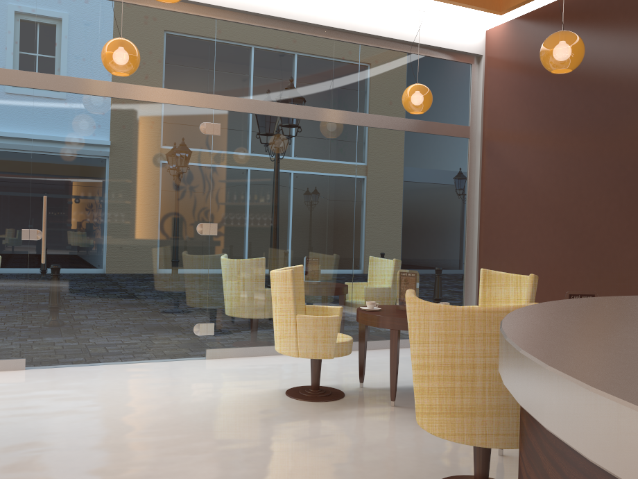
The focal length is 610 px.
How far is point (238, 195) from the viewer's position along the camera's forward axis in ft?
20.5

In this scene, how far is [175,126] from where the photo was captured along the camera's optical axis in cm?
596

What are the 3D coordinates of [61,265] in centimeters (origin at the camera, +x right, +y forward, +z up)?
(-234, 554, -24)

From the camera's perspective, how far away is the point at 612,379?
891 mm

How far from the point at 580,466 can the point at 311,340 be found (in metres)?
3.71

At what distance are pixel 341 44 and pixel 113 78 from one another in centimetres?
247

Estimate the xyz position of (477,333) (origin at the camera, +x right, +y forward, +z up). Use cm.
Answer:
(71, 276, -42)

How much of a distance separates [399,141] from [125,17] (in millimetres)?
3190

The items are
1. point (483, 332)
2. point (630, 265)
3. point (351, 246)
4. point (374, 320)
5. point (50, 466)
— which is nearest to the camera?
point (483, 332)

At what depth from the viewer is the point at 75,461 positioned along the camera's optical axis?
11.0 feet

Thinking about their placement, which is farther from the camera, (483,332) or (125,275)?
(125,275)

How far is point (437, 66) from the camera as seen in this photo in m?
7.26

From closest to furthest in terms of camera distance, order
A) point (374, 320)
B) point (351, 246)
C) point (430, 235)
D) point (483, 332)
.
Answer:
point (483, 332)
point (374, 320)
point (351, 246)
point (430, 235)

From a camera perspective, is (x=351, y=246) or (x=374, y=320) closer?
(x=374, y=320)

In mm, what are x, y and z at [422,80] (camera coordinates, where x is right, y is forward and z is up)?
(1207, 7166, 1854)

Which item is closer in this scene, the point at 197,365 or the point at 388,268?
the point at 197,365

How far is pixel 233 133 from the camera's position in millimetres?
6204

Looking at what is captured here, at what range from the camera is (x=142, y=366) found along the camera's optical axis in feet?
18.8

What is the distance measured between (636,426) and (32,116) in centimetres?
566

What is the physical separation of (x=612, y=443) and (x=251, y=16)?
611 cm

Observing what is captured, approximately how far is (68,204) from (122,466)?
2976 mm

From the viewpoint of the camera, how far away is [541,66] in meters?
6.61

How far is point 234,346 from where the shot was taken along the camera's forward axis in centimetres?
626
